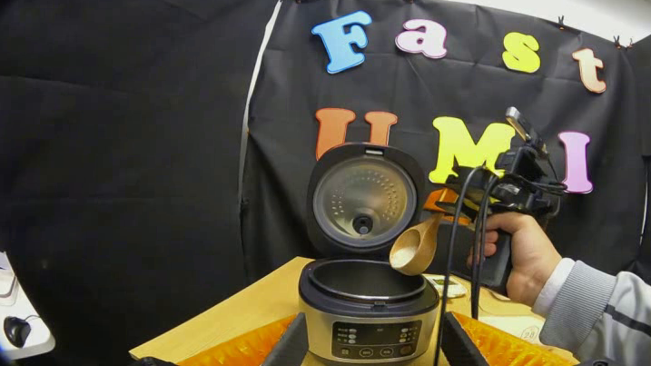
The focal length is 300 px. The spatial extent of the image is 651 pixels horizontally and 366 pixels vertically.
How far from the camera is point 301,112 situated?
3.675 ft

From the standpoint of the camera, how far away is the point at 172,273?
85.7cm

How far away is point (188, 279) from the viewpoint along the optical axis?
910mm

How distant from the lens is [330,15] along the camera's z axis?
3.700 ft

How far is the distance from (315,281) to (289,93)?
0.931 meters

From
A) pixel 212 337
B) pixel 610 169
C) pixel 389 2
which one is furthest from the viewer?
pixel 389 2

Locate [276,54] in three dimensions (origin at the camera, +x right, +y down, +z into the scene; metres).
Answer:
(-0.239, -0.625, 1.144)

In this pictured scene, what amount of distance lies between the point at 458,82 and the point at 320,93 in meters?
0.556

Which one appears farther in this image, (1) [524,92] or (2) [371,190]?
(1) [524,92]

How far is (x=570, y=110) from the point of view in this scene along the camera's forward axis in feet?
2.694

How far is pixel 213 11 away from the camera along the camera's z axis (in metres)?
0.844

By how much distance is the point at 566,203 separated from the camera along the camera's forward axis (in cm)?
80.1

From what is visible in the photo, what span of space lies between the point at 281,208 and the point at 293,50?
2.488 ft

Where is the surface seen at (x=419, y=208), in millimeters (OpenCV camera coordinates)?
(177, 54, 523)

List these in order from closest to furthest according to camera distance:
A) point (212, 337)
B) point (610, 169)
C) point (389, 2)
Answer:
point (212, 337) → point (610, 169) → point (389, 2)

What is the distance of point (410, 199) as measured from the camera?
1.720 ft

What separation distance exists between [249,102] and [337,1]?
0.679 m

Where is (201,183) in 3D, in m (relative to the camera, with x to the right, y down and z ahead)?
(-0.446, 0.000, 0.966)

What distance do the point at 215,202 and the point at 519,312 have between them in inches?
40.67

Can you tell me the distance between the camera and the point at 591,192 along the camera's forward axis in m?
0.756

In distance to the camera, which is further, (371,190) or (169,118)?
(169,118)

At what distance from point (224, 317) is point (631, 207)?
1392mm

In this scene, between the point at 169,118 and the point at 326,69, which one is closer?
the point at 169,118
